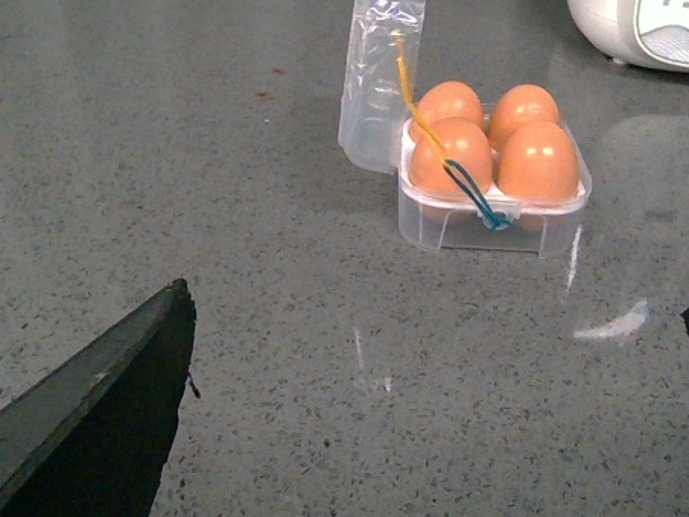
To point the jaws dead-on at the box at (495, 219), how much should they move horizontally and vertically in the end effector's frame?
4.4 cm to the right, 9.7 cm down

